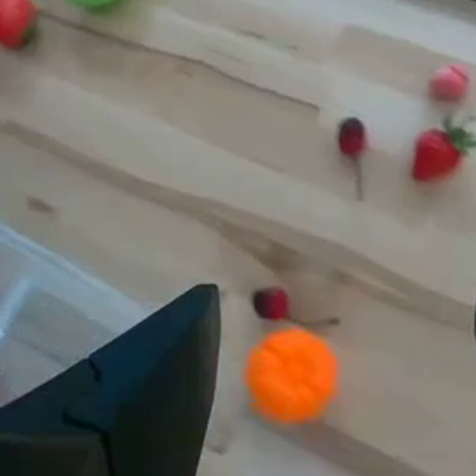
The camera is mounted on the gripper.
will need to grip the orange ball, how wide is it

about 0.051 m

